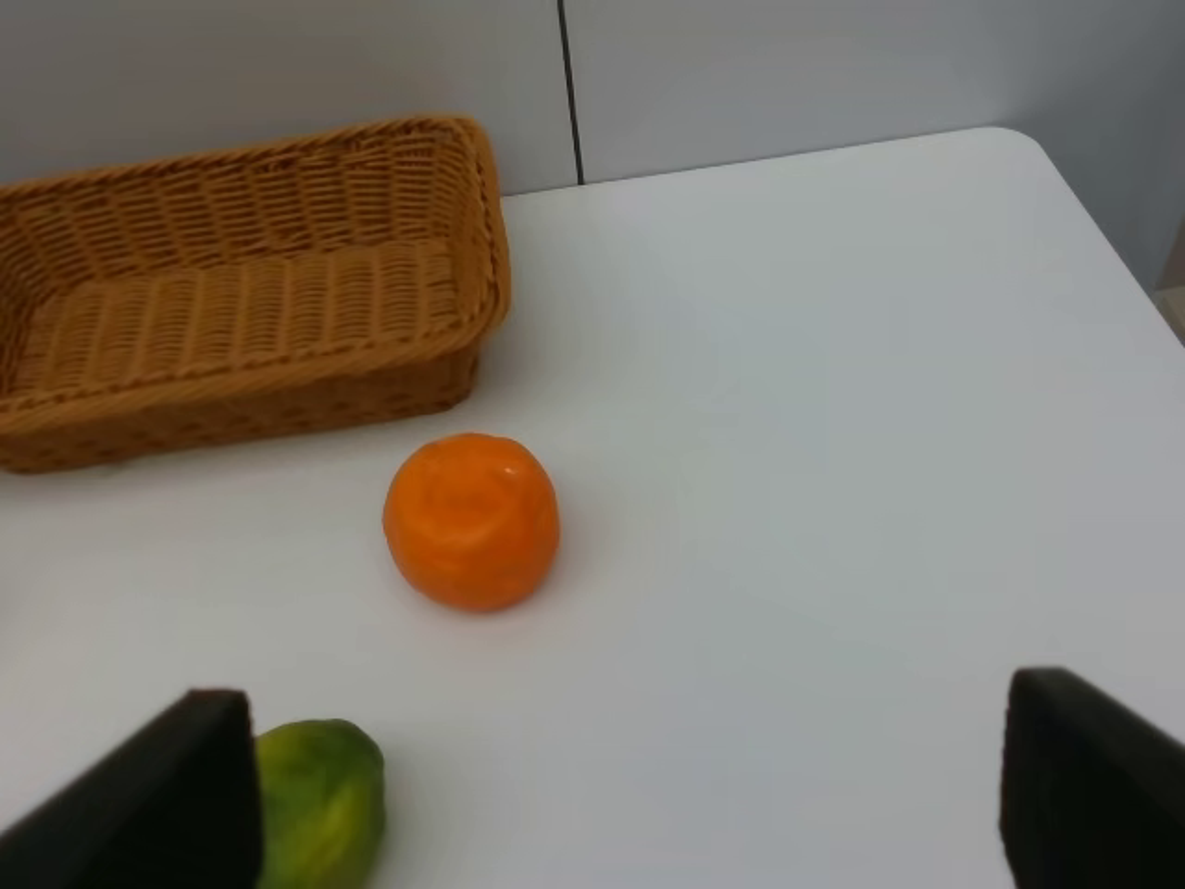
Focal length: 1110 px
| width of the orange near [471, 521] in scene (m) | 0.072 |
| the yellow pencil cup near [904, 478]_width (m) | Not in this picture |
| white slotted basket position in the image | No white slotted basket in this image |
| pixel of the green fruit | [319, 801] |
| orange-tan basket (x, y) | [241, 399] |
